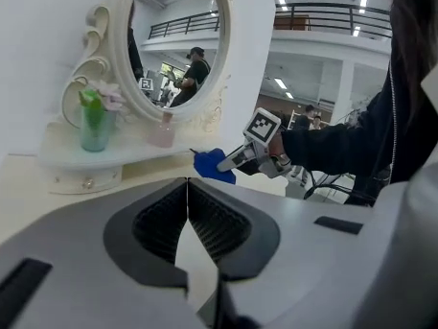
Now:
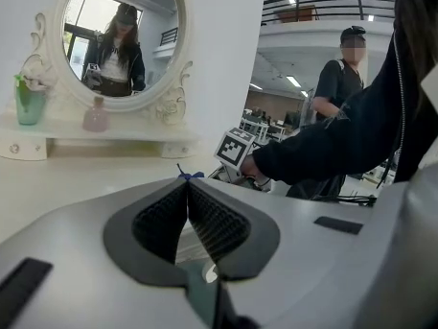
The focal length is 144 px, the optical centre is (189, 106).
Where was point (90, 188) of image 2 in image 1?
hidden
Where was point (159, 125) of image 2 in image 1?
[202, 133]
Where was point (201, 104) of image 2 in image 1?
[229, 111]
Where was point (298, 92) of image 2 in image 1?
[283, 93]
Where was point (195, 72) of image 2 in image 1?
[230, 82]
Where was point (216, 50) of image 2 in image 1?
[243, 63]
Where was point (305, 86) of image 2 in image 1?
[290, 88]
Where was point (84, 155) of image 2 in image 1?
[148, 171]
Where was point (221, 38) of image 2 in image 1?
[248, 52]
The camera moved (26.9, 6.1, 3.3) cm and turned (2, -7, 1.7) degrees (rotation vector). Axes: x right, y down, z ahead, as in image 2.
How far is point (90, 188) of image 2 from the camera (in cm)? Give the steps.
Match in image 1: hidden, so can't triangulate
Depth ≈ 28.0 cm
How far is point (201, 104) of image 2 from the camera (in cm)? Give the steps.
Match in image 1: (229, 111)
Lens distortion: small
Corrected for the turn = (229, 111) rotated by (-2, 7, -1.7) degrees = (249, 115)
Disparity in x = 249 − 201 = 48 px
Pixels from centre = 249 − 189 = 60 px
Depth = (focal length × move right − pixels from centre × move ahead) / disparity = (144 × 26.9 − 60 × 3.3) / 48 = (3873.6 − 198) / 48 = 3675.6 / 48 = 76.6 cm
